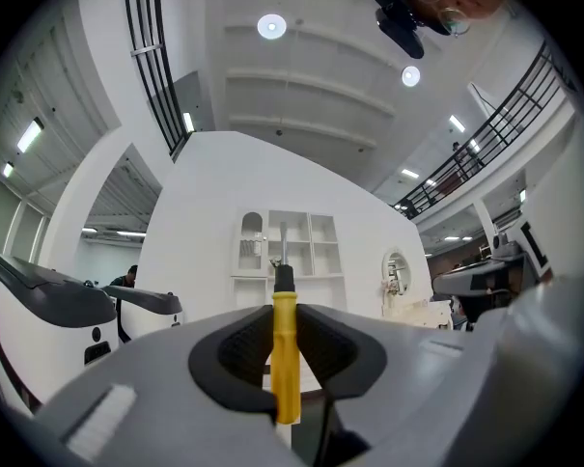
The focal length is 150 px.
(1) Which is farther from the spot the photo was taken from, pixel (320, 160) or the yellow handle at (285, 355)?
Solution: Pixel (320, 160), it's more distant.
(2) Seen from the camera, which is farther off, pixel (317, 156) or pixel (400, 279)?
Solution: Pixel (317, 156) is further away.
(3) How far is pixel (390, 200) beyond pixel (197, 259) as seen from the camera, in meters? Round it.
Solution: 5.0 metres.
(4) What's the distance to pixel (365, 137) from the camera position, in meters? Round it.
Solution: 4.6 metres.
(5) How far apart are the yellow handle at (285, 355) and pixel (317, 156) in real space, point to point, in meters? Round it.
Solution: 6.3 metres or so.
